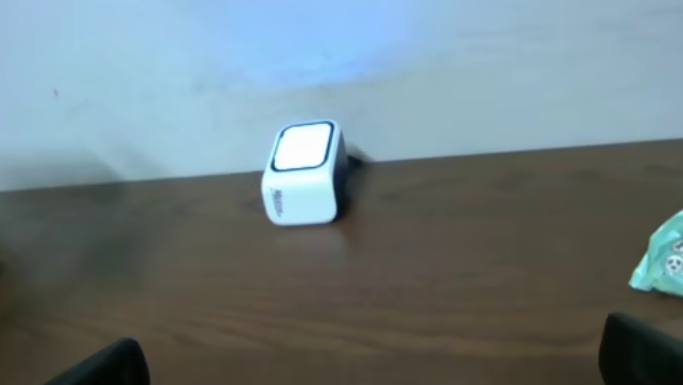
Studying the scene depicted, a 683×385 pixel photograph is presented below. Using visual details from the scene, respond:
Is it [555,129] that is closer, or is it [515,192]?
[515,192]

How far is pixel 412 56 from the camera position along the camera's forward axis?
56.6cm

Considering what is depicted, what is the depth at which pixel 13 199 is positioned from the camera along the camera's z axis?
855 millimetres

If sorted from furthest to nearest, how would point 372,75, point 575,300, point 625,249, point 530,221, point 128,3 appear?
point 128,3 → point 372,75 → point 530,221 → point 625,249 → point 575,300

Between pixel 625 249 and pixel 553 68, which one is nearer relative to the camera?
pixel 625 249

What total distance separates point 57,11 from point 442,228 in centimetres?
63.2

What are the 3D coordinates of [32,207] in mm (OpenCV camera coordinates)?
(-528, 26, 786)

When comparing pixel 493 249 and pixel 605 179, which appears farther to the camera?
pixel 605 179

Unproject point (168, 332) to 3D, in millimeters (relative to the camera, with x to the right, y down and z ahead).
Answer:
(-158, 129, 416)

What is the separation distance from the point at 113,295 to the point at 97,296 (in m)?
0.019

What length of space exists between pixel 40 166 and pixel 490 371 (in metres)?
0.860

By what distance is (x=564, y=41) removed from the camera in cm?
51.2

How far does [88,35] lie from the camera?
2.224 feet

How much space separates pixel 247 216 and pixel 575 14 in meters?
0.457

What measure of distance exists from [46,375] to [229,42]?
44.1 centimetres

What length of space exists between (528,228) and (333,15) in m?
0.347

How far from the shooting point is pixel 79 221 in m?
0.693

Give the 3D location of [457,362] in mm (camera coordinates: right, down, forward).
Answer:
(83, 121, 316)

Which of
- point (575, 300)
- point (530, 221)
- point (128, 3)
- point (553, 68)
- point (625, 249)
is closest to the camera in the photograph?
point (575, 300)

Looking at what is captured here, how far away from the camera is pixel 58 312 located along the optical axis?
487 millimetres

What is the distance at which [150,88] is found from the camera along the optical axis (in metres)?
0.693

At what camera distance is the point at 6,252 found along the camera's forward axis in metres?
0.648

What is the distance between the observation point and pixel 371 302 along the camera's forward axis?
393 millimetres
